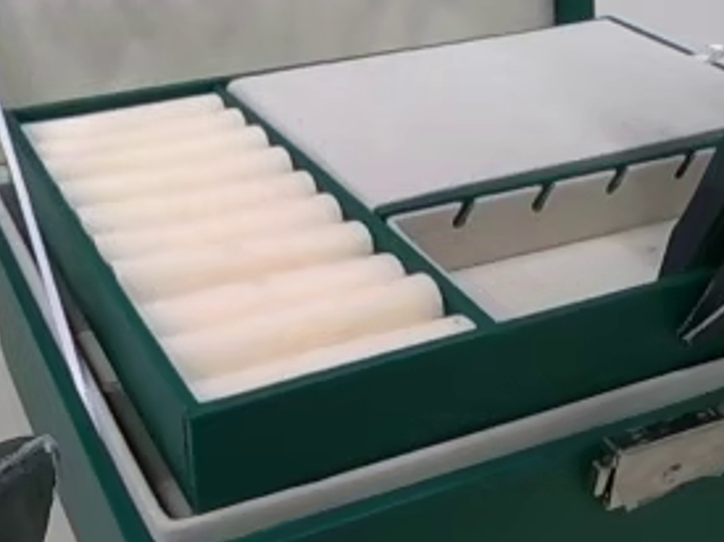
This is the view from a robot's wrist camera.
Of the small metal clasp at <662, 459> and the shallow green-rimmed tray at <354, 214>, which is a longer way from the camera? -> the shallow green-rimmed tray
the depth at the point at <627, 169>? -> approx. 27.4 centimeters
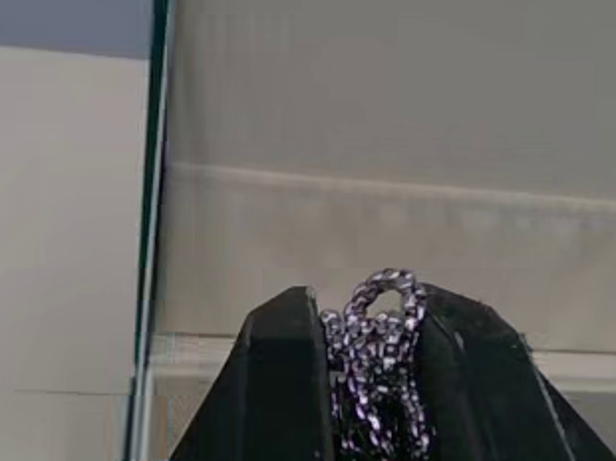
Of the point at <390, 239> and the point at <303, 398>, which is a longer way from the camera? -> the point at <390, 239>
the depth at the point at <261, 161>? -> approx. 23.5 centimeters
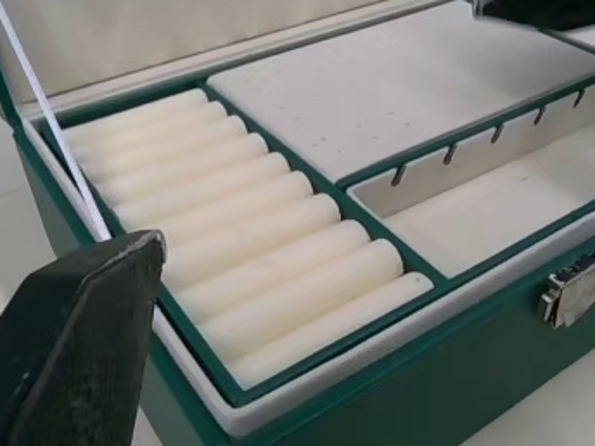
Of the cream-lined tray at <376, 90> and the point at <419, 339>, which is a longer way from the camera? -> the cream-lined tray at <376, 90>
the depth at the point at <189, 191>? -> approx. 21.8 centimeters
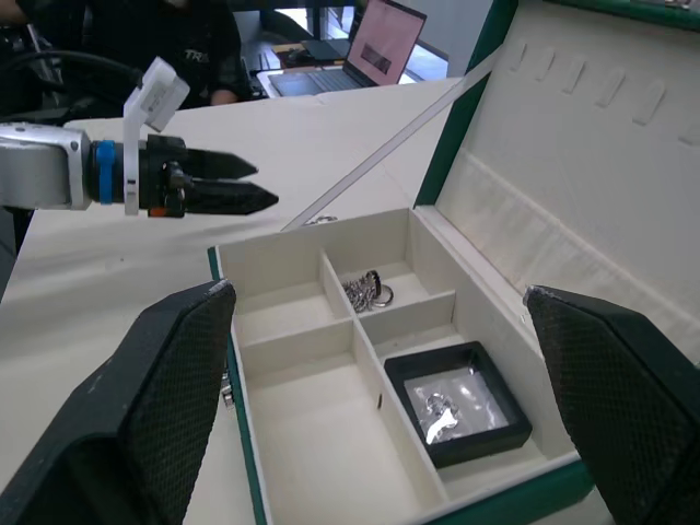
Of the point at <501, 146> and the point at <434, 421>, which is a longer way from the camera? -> the point at <501, 146>
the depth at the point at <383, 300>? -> approx. 33.5 centimeters
